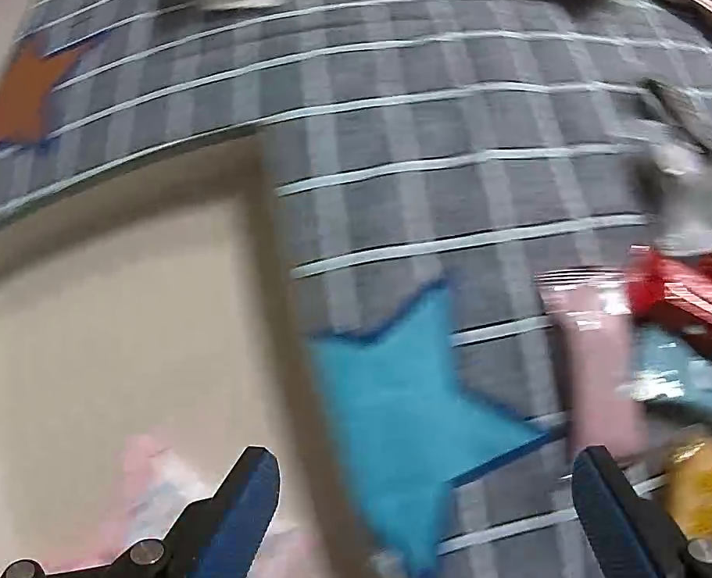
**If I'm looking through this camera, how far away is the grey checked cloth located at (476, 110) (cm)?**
23

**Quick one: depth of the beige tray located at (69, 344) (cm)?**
21

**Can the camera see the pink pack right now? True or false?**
true

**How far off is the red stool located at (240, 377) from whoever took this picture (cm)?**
can't see any red stool

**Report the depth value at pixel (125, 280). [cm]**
22

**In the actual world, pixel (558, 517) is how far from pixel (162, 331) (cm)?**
19

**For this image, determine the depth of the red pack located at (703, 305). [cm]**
18

